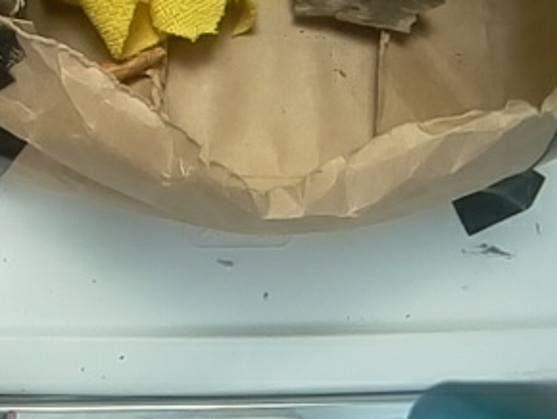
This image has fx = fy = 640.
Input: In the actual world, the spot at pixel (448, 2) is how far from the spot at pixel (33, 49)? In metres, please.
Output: 0.224 m
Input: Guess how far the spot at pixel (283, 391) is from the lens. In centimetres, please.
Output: 28.9 cm
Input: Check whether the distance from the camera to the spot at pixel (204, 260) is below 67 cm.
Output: Yep
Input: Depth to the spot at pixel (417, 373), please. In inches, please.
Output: 11.8 in
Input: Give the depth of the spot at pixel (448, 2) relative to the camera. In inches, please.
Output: 12.7 in
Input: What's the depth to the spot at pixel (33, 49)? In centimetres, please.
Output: 15.9 cm
